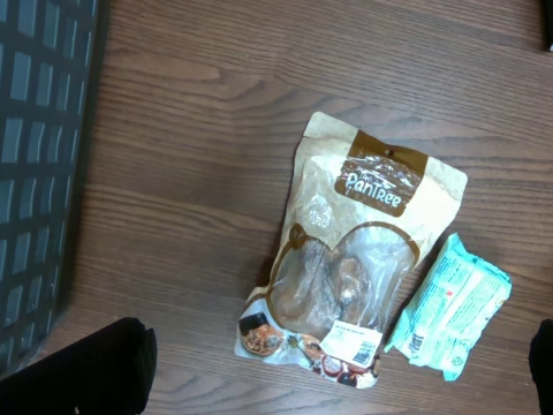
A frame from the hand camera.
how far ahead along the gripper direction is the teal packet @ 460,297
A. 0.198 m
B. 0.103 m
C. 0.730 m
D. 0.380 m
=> A
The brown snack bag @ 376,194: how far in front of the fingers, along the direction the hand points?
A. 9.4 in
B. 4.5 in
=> A
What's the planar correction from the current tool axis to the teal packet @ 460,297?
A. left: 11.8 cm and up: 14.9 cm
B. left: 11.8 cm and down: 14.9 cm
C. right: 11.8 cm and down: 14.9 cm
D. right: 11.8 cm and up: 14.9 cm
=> C
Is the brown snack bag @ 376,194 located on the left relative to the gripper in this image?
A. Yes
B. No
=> B
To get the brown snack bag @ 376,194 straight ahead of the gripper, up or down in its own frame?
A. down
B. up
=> A
